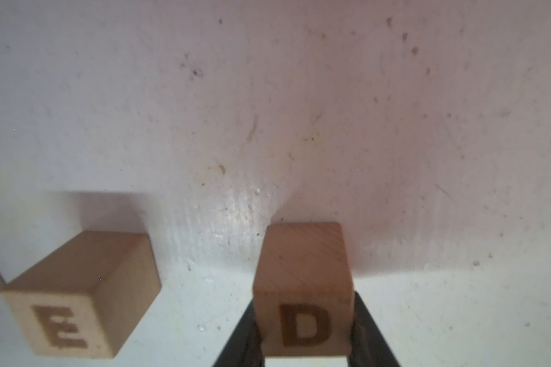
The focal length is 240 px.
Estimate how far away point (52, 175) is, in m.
0.10
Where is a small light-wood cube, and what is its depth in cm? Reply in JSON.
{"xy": [80, 300], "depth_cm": 7.7}
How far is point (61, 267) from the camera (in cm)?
8.5
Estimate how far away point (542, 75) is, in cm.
7.5
